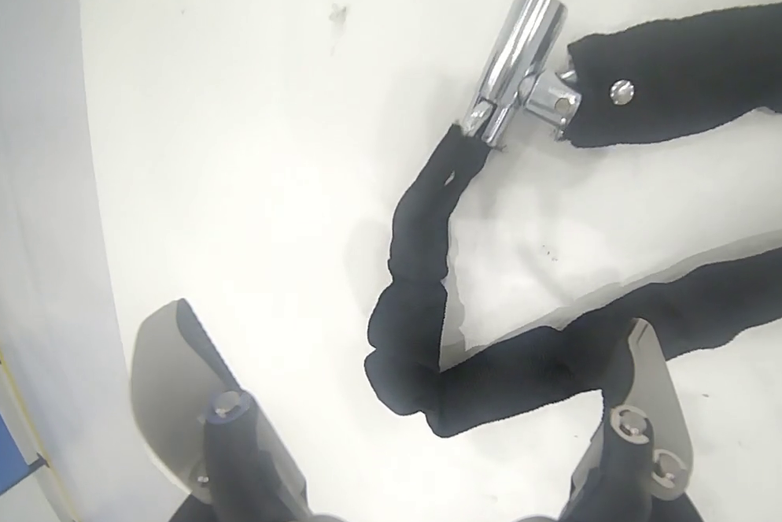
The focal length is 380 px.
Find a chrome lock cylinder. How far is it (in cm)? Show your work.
Position in the image: (524, 66)
Endpoints: (489, 56), (579, 98)
Size in pixels = sqrt((579 - 489)**2 + (98 - 56)**2) = 99 px
True size ~ 3.6 cm
Depth = focal length * true size / size in pixels = 380 * 3.6 / 99 = 13.8 cm
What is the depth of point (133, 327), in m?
0.33
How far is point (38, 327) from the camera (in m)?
2.00
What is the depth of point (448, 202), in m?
0.16
